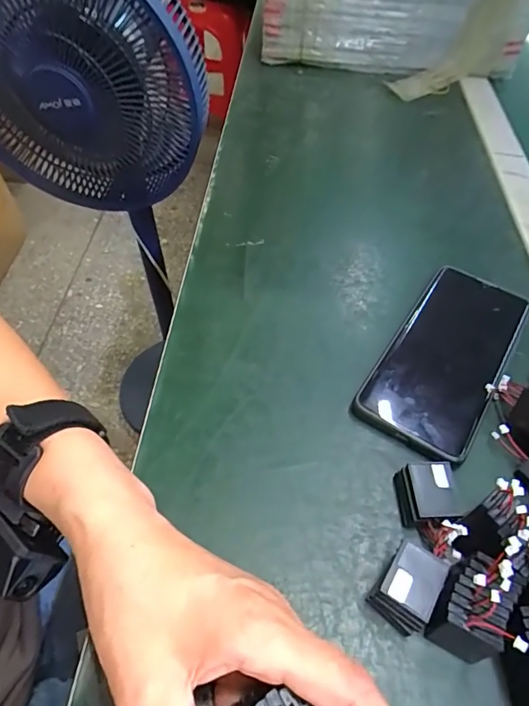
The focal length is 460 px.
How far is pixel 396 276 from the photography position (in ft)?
1.27

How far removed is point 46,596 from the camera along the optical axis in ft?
1.26

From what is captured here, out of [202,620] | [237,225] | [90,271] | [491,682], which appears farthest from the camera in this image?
[90,271]

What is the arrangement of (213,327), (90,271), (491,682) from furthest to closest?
(90,271) > (213,327) > (491,682)

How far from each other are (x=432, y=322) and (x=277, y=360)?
0.399 ft

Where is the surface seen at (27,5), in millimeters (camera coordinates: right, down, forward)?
(-229, -334, 445)

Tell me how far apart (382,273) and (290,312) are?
0.294ft

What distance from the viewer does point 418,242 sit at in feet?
1.38

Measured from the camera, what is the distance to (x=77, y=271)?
132.4cm

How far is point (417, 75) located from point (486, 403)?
0.50 metres

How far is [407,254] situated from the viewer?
0.41 metres

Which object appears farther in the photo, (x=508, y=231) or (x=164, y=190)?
(x=164, y=190)

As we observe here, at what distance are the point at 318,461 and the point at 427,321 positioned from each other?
0.469 feet

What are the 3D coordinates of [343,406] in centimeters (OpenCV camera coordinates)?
(5.3, 3.6, 31.1)

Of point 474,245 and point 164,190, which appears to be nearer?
point 474,245

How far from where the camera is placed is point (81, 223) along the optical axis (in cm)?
144.6

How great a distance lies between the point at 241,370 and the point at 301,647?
0.612 feet

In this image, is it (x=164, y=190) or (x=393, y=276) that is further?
(x=164, y=190)

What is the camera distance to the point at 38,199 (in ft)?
4.82

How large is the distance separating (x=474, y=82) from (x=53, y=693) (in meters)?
0.80

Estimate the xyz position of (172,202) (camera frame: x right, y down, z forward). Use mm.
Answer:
(-297, -488, 1496)

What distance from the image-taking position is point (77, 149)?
565 millimetres

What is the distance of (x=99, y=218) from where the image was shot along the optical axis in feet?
4.76
